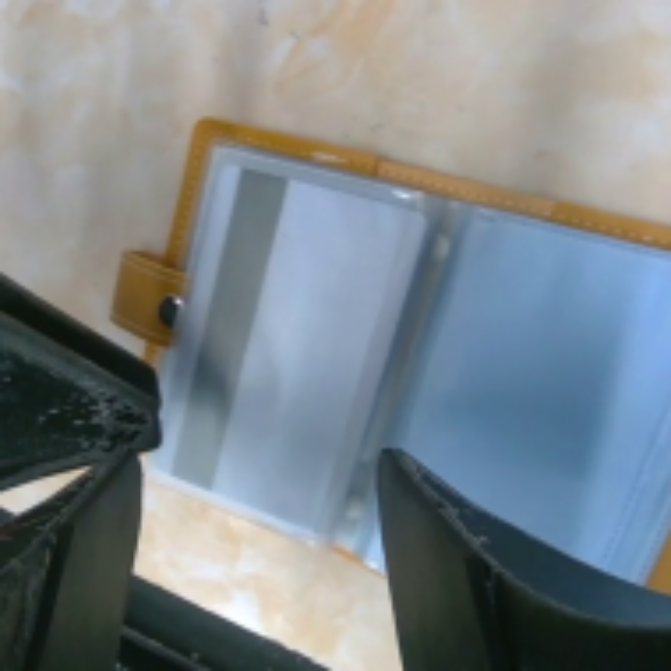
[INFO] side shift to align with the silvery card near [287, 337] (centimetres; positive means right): 0.6
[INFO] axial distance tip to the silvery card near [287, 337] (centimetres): 3.6
